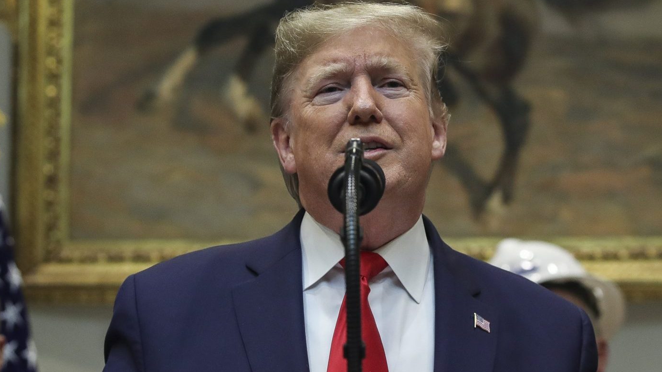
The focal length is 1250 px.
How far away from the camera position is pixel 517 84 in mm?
6541

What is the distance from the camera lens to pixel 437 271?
99.0 inches

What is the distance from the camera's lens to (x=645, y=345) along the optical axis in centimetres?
635

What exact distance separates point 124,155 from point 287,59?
4049 millimetres

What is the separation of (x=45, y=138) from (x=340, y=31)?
14.0ft

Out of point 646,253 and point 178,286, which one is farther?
point 646,253

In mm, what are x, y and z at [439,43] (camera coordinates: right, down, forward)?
(237, -311, 2729)

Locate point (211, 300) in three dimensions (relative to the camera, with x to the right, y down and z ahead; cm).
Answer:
(-23, 22, 246)

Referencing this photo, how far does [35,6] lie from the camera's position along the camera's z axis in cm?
661

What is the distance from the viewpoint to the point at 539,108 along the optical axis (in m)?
6.54

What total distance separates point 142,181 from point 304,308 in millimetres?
4225

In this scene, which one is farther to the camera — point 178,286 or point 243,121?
point 243,121

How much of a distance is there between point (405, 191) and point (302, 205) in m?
0.27

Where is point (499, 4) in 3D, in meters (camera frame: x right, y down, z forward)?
(0.89, -0.96, 6.57)

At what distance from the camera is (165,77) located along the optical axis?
6618 mm

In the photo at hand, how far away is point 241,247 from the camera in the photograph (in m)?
2.61

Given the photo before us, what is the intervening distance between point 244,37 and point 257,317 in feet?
14.2

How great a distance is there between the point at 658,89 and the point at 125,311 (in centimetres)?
468

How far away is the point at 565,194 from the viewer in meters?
6.46

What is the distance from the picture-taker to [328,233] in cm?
251

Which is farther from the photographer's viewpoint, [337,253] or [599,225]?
[599,225]
